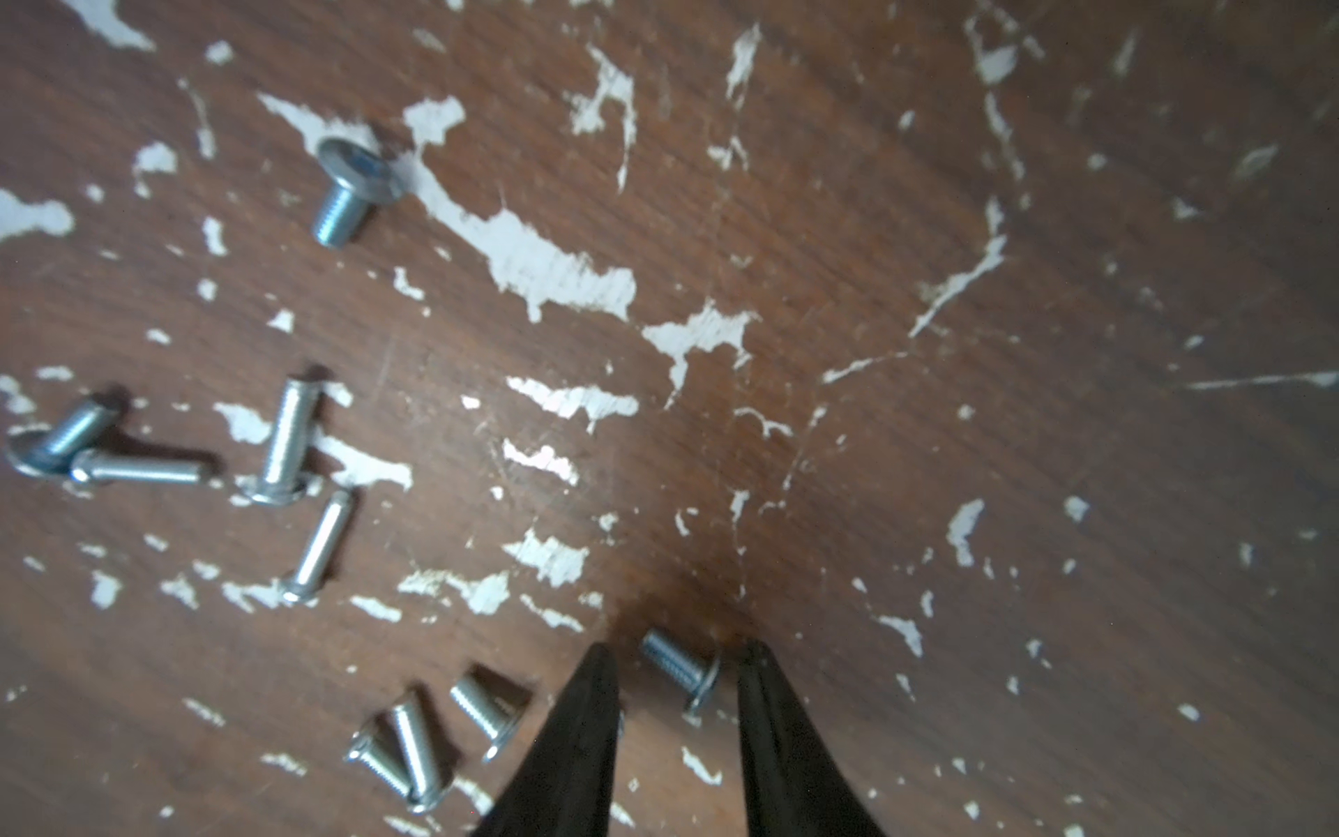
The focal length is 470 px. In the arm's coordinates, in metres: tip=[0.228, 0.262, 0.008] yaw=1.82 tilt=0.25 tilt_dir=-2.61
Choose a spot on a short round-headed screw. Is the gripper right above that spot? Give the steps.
Short round-headed screw: pixel (300, 585)
Spot straight below the gripper: (675, 674)
Offset right in the image ≈ -0.077 m
Offset up in the image ≈ 0.015 m
Image right, in the arm's axes = (cos(yaw), sin(yaw)) = (cos(1.82), sin(1.82)) = (-0.247, 0.969)
Image up, in the arm's axes = (-sin(yaw), cos(yaw)) = (-0.969, -0.247)
Move = offset right × image right + offset up × image up = -0.077 × (-0.247, 0.969) + 0.015 × (-0.969, -0.247) = (0.004, -0.078) m
Goal = tip + move = (0.228, 0.262) + (0.004, -0.078) = (0.232, 0.184) m
Length of the move = √(0.004² + (-0.078)²) = 0.078 m
Lined up (within 0.02 m)? 0.078 ≥ 0.02, so no
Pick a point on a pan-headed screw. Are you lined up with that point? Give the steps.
Pan-headed screw: pixel (495, 719)
Spot straight below the gripper: (675, 674)
Offset right in the image ≈ -0.037 m
Offset up in the image ≈ -0.011 m
Image right, in the arm's axes = (cos(yaw), sin(yaw)) = (cos(1.82), sin(1.82)) = (-0.247, 0.969)
Image up, in the arm's axes = (-sin(yaw), cos(yaw)) = (-0.969, -0.247)
Move = offset right × image right + offset up × image up = -0.037 × (-0.247, 0.969) + (-0.011) × (-0.969, -0.247) = (0.020, -0.033) m
Goal = tip + move = (0.228, 0.262) + (0.020, -0.033) = (0.248, 0.229) m
Length of the move = √(0.020² + (-0.033)²) = 0.039 m
Lined up (within 0.02 m)? 0.039 ≥ 0.02, so no
